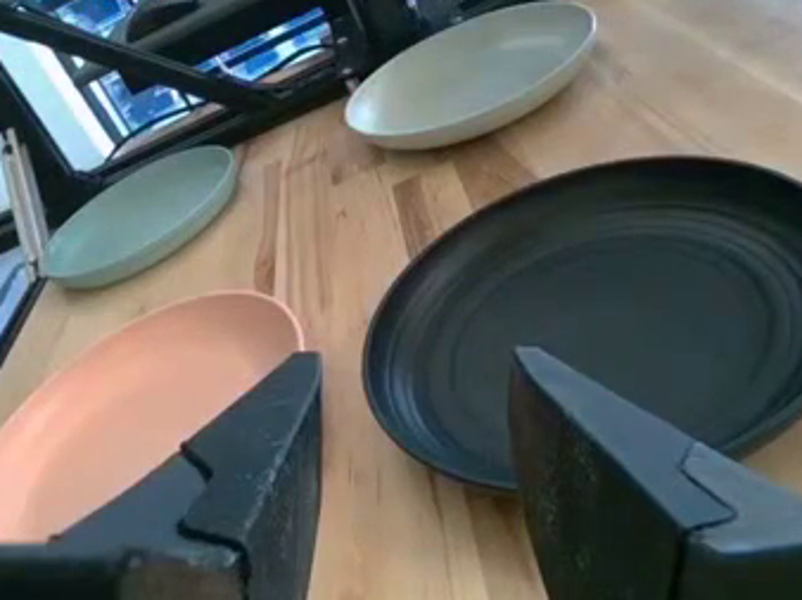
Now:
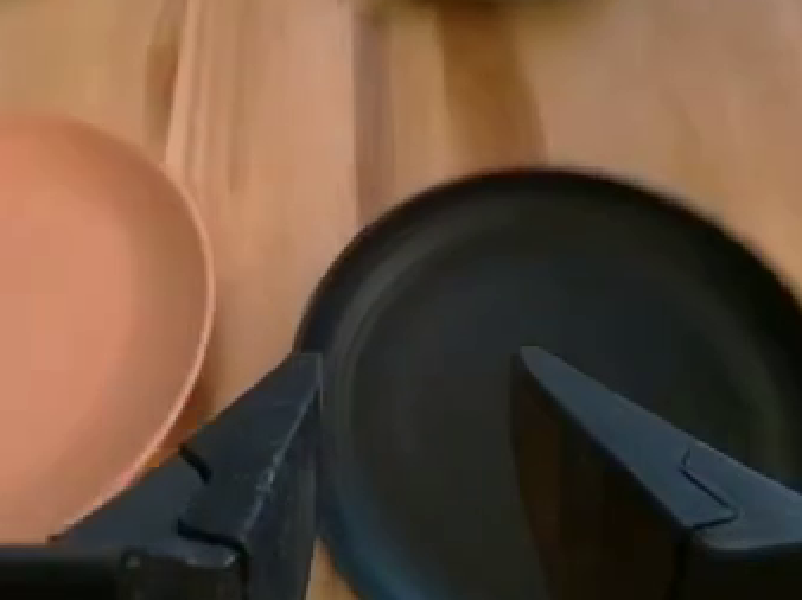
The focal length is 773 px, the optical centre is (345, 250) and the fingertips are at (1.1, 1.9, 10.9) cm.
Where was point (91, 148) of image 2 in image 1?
[213, 307]
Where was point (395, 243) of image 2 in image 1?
[430, 270]
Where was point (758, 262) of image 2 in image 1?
[741, 167]
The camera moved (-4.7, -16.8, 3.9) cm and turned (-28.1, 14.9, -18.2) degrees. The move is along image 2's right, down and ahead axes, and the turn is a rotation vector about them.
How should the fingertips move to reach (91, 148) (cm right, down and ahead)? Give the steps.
Same point in image 1: (213, 307)
Lens distortion: small
Corrected for the turn = (213, 307) rotated by (28.1, -14.9, 18.2) degrees = (17, -195)
Disparity in y = -195 - 148 = -343 px
Pixels from centre = -195 - 250 = -445 px
Depth = (focal length * move down - pixels from centre * move ahead) / disparity = (773 * (-16.8) - (-445) * 3.9) / (-343) = (-12986.4 - (-1735.5)) / (-343) = -11250.9 / (-343) = 32.8 cm
Right of the camera = (x - centre x) * depth / focal length = (91 - 345) * 32.8 / 773 = -10.8 cm
Down from the camera = (y - centre y) * depth / focal length = (148 - 250) * 32.8 / 773 = -4.3 cm
Offset = (right, down, depth) - fingertips = (-10.8, -4.3, 32.8) - (1.1, 1.9, 10.9) = (-11.9, -6.2, 21.9) cm
Would the fingertips close on that exact spot? no
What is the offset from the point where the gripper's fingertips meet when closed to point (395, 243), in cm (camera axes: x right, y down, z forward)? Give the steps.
Same point in image 1: (430, 270)
Lens distortion: small
Corrected for the turn = (430, 270) rotated by (28.1, -14.9, 18.2) degrees = (280, -138)
Disparity in y = -138 - 243 = -381 px
Pixels from centre = -138 - 250 = -388 px
Depth = (focal length * move down - pixels from centre * move ahead) / disparity = (773 * (-16.8) - (-388) * 3.9) / (-381) = (-12986.4 - (-1513.2)) / (-381) = -11473.2 / (-381) = 30.1 cm
Right of the camera = (x - centre x) * depth / focal length = (395 - 345) * 30.1 / 773 = 1.9 cm
Down from the camera = (y - centre y) * depth / focal length = (243 - 250) * 30.1 / 773 = -0.3 cm
Offset = (right, down, depth) - fingertips = (1.9, -0.3, 30.1) - (1.1, 1.9, 10.9) = (0.8, -2.2, 19.2) cm
Would the fingertips close on that exact spot? no
